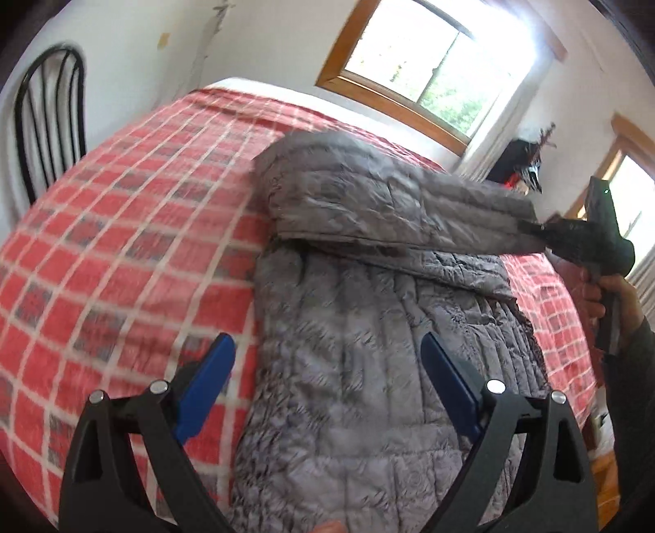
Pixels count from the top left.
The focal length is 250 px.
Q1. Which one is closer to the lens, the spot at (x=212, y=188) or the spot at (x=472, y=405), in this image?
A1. The spot at (x=472, y=405) is nearer.

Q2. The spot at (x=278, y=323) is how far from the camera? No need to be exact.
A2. Roughly 7 in.

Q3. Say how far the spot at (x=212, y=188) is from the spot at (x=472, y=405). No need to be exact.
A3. Around 13 in, point to point.

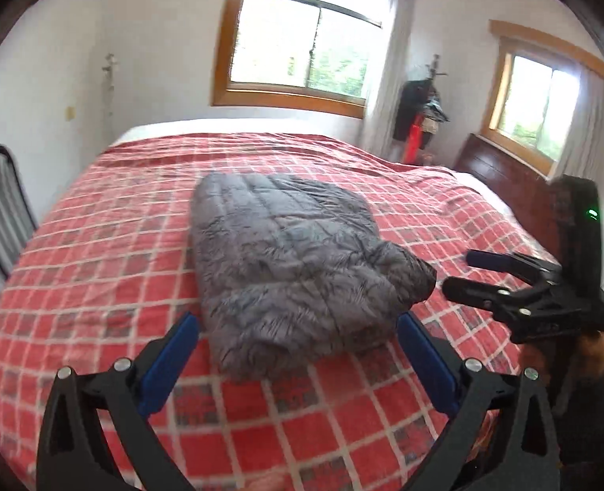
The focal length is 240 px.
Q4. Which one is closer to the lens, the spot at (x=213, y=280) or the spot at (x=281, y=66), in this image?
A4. The spot at (x=213, y=280) is nearer.

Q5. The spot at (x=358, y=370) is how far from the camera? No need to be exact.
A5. Roughly 8 in.

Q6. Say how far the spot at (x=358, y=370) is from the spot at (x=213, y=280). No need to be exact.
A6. Around 6 in, point to point.

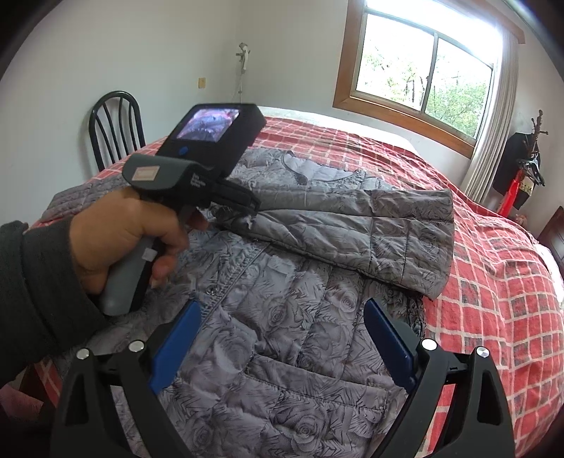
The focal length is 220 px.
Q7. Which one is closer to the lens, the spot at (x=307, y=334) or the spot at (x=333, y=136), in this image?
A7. The spot at (x=307, y=334) is nearer.

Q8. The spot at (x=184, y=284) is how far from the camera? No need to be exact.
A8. Roughly 7 in.

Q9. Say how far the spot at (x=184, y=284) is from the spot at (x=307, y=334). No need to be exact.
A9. Around 5 in, point to point.

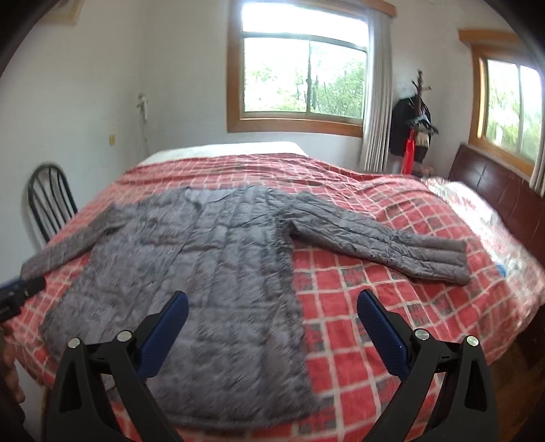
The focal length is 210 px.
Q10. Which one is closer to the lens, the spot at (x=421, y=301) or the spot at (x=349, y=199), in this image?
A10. The spot at (x=421, y=301) is nearer.

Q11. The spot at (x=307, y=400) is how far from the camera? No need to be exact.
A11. Roughly 5 in.

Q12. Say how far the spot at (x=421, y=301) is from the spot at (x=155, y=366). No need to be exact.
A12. Around 15 in, point to point.

